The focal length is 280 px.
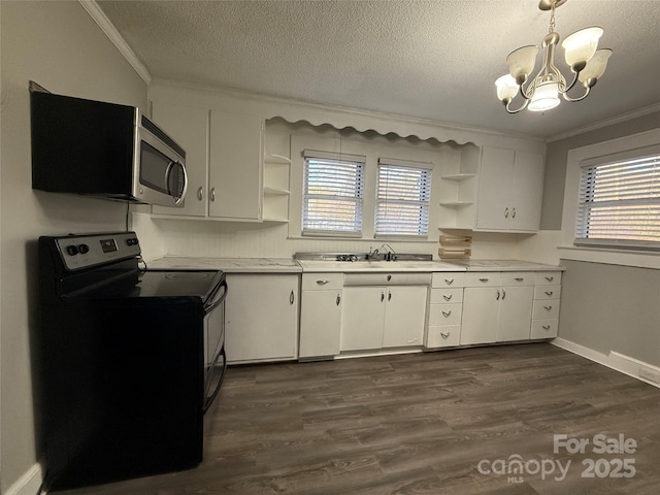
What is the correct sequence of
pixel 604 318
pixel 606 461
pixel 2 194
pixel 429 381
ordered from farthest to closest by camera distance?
pixel 604 318 → pixel 429 381 → pixel 606 461 → pixel 2 194

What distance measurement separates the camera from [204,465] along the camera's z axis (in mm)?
1459

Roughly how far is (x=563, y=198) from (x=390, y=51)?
284 centimetres

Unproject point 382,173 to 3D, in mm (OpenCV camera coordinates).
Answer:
(609, -862, 3287)

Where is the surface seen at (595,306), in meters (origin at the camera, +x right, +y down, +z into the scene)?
(2.79, 0.62, 2.96)

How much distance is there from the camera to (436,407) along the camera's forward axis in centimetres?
201

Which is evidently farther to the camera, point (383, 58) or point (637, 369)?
point (637, 369)

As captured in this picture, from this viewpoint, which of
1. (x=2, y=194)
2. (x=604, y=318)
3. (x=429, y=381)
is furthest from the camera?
(x=604, y=318)

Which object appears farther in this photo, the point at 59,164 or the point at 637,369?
the point at 637,369

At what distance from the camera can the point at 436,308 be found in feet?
9.47

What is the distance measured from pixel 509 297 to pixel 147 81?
4077 mm

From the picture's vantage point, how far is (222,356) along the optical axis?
206 cm

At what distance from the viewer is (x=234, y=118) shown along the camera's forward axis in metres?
2.51

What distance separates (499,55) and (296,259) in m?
2.34

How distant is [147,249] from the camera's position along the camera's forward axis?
2436 millimetres

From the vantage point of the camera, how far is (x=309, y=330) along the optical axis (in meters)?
2.55

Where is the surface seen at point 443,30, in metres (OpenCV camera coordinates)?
(0.66, -1.26, 1.63)

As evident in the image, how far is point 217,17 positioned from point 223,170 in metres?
1.15

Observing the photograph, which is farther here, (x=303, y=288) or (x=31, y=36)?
(x=303, y=288)

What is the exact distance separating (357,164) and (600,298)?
290cm

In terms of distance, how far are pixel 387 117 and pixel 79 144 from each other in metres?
2.54

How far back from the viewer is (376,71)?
2.11 metres

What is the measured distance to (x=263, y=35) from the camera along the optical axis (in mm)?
1761
